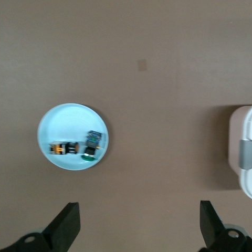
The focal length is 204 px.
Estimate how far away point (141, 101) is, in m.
0.56
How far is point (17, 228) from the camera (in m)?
0.59
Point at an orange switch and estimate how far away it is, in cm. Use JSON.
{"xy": [62, 149], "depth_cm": 52.6}
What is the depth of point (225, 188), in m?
0.61
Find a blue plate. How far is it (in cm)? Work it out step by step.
Position in the image: (68, 122)
Edges: (37, 137), (108, 137)
Size in pixels = 108 - 37 = 71 px
Physical size ≈ 18.7 cm
Depth = focal length · physical size / size in pixels = 204 · 18.7 / 71 = 53.7 cm
